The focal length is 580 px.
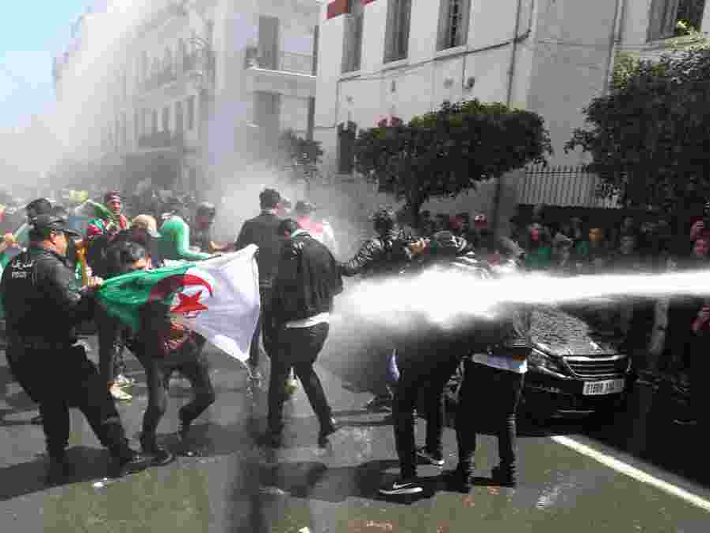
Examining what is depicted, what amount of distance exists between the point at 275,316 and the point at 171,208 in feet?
9.67

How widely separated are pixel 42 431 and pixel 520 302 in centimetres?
381

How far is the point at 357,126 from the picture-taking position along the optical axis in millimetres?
18453

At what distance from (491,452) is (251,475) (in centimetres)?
188

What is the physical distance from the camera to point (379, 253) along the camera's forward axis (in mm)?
4940

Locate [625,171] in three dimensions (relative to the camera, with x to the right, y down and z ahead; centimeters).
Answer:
(346, -121, 736)

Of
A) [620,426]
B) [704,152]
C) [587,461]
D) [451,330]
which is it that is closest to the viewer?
[451,330]

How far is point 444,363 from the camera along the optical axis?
154 inches

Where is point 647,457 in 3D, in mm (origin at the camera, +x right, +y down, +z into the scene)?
(2334, 1519, 4587)

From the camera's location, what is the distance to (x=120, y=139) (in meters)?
45.1

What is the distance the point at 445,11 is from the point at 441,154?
648 centimetres

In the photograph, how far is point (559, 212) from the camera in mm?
11236

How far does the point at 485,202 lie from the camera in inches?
524

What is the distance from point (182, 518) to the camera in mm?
3428

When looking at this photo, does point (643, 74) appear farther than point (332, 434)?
Yes

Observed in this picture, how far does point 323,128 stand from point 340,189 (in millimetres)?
2749

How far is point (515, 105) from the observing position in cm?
1258

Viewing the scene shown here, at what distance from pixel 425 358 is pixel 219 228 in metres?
17.1

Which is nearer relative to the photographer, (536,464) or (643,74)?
(536,464)

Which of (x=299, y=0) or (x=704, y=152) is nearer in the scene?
(x=704, y=152)

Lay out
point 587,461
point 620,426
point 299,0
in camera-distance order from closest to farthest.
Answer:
point 587,461 → point 620,426 → point 299,0

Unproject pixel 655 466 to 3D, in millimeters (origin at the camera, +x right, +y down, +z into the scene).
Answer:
(2309, 1536, 4419)

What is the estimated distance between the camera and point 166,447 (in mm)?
4365
